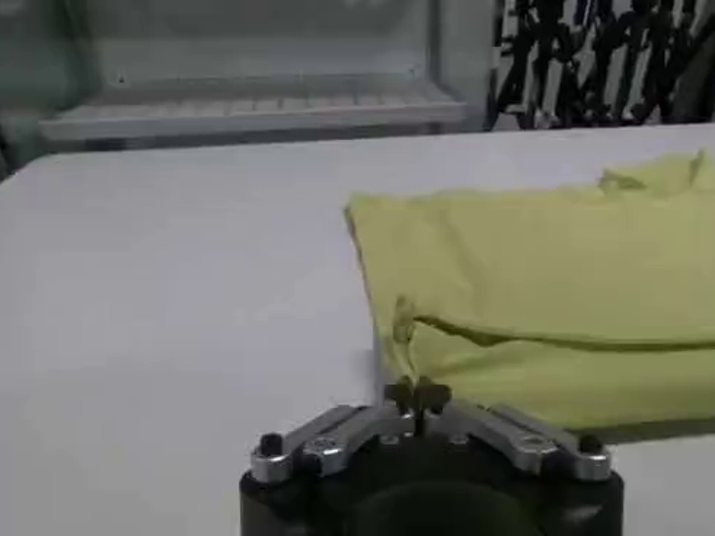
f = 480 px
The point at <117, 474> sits 21.8 cm from the camera.
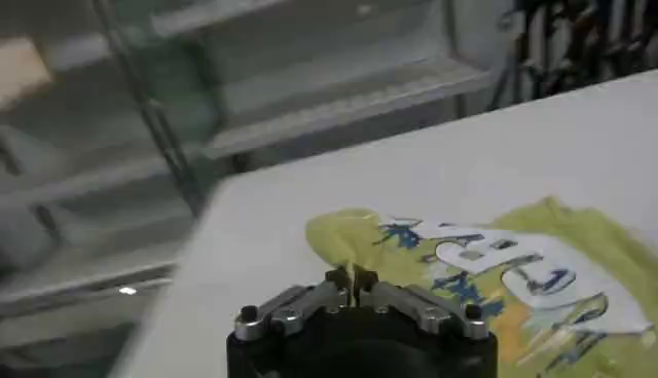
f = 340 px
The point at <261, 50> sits 127.0 cm from the camera.
